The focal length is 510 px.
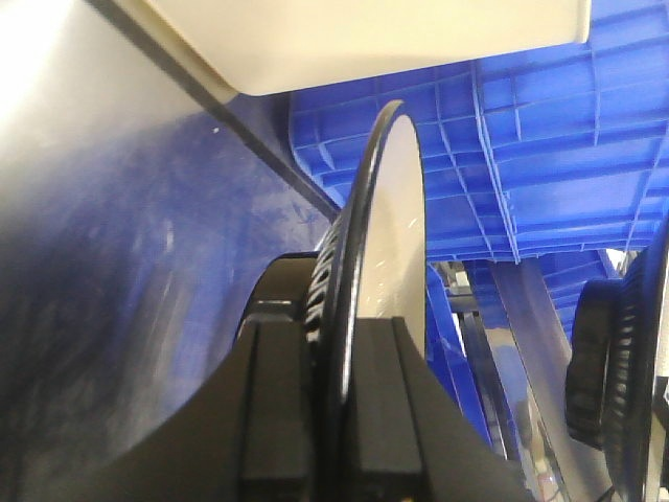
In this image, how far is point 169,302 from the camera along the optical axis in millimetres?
310

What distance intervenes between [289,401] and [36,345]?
193 millimetres

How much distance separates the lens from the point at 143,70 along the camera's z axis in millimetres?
308

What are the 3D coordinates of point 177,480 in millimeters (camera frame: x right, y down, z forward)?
(-17, 30, 62)

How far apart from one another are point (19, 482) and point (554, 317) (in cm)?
64.3

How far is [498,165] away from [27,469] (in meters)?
0.379

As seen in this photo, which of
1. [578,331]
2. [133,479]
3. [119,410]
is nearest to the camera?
[133,479]

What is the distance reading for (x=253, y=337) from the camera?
0.101m

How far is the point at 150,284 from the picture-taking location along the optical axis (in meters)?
0.296

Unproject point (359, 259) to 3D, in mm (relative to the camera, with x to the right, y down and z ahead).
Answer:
(8, 6, 114)

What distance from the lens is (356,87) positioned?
1.368 feet

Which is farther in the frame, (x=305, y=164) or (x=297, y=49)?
(x=305, y=164)

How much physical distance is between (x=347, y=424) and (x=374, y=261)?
124 millimetres

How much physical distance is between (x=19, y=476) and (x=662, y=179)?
19.14 inches

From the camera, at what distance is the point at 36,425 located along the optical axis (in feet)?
0.741

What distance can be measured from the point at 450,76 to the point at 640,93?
12.7 centimetres

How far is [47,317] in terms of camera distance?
0.237 m

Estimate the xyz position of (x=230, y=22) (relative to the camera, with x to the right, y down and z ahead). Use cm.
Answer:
(-5.3, -12.0, 29.5)

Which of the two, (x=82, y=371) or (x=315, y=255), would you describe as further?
(x=315, y=255)

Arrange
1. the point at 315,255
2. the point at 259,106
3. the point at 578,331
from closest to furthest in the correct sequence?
the point at 315,255, the point at 259,106, the point at 578,331

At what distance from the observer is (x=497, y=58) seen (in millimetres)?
370

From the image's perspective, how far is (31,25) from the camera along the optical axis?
0.245 m
